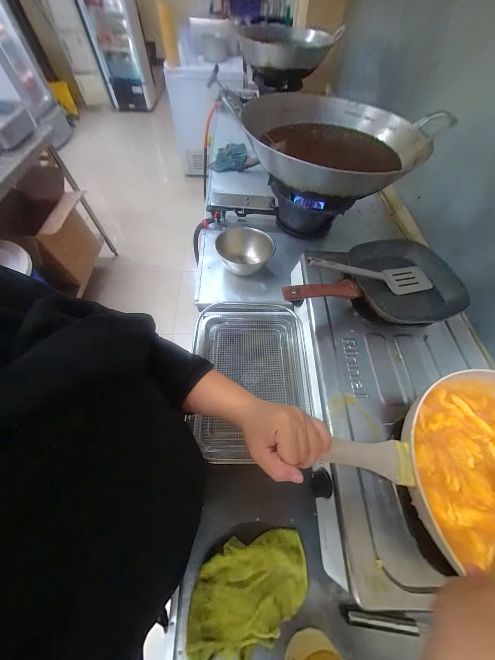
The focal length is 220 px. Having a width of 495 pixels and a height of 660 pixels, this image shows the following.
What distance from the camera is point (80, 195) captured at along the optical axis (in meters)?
1.315

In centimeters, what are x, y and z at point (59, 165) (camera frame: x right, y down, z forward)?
(-107.3, -94.3, 123.6)

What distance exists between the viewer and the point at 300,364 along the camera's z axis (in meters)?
0.568

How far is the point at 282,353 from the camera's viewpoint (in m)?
0.599

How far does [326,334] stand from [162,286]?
1.870 m

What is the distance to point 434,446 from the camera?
31.9 centimetres

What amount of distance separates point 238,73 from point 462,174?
5.734 feet

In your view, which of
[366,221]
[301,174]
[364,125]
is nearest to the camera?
[301,174]

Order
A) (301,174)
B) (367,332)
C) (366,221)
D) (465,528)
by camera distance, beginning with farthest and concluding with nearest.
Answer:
1. (366,221)
2. (301,174)
3. (367,332)
4. (465,528)

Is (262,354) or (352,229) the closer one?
(262,354)

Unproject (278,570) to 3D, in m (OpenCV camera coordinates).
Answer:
(0.053, 0.410, 0.368)

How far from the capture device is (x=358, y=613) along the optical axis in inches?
13.90

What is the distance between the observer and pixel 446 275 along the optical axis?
1.703 ft

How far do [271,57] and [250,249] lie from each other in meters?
1.026

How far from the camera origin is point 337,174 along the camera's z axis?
510 millimetres

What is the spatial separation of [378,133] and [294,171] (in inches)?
17.74

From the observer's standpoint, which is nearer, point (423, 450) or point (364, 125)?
point (423, 450)

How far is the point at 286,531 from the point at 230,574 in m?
0.116

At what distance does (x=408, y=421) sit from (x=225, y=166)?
1.210 metres

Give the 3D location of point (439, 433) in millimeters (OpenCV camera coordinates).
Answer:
(292, 158, 330)

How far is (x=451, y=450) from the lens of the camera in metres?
0.320

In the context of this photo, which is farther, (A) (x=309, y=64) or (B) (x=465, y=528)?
(A) (x=309, y=64)

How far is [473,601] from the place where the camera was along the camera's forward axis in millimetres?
137
